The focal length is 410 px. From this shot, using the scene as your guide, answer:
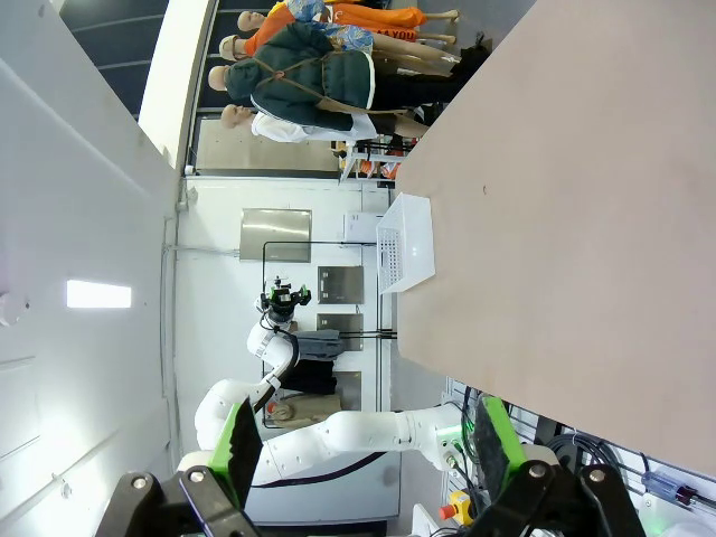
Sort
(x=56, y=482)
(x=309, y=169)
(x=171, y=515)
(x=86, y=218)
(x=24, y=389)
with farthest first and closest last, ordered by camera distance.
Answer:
(x=309, y=169) → (x=86, y=218) → (x=56, y=482) → (x=24, y=389) → (x=171, y=515)

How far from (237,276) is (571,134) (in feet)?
12.558

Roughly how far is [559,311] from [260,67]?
1886mm

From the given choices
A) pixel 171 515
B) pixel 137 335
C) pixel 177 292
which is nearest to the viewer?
pixel 171 515

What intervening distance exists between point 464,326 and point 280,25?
6.600 feet

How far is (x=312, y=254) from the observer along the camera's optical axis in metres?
4.101

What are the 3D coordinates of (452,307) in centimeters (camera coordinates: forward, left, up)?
(83.1, -19.3, -4.7)

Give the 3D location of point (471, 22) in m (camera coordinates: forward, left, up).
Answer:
(2.314, -0.768, 1.789)

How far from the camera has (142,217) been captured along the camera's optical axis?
296.7 centimetres

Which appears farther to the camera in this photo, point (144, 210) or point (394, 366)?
point (394, 366)

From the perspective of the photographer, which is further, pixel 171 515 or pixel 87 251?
pixel 87 251

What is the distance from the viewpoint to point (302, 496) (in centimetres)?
367.3

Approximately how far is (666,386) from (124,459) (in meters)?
3.199

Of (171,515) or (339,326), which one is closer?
(171,515)

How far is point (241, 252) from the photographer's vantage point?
397.5 centimetres

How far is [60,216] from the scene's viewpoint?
173.4cm

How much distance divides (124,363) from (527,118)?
10.042ft

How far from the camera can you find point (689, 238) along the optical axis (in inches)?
10.96

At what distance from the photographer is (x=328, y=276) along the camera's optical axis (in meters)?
4.113

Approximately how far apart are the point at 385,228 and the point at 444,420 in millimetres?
570

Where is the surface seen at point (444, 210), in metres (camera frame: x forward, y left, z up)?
(0.868, -0.187, 0.161)

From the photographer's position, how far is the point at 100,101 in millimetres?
1924

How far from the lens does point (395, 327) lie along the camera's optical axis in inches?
166.28
